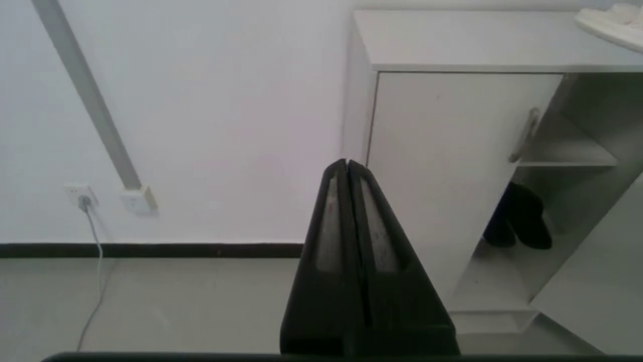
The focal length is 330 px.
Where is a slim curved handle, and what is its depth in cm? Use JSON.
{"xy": [527, 135], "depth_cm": 45.9}
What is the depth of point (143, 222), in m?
0.978
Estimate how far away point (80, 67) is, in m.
0.675
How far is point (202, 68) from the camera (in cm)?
68.5
